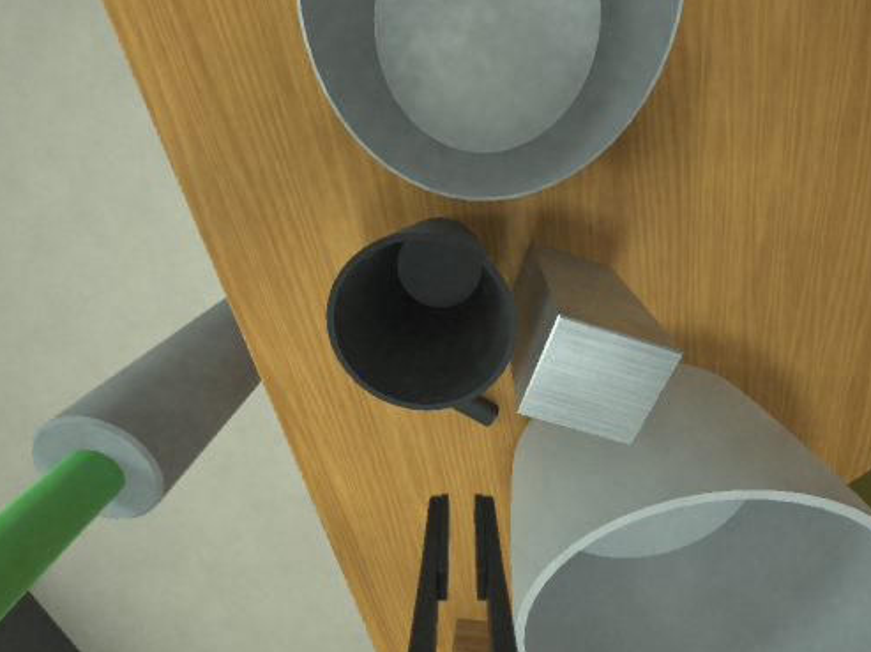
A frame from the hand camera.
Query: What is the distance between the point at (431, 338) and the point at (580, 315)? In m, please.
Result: around 0.100 m
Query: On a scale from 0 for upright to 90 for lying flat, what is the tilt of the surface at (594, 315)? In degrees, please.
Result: around 0°
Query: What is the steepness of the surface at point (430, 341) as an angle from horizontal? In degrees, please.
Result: around 83°
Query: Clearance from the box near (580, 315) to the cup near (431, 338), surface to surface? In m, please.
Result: around 0.006 m
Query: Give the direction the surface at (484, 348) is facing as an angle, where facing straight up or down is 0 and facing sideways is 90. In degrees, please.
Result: around 83°
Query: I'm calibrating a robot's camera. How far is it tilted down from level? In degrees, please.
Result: around 67°
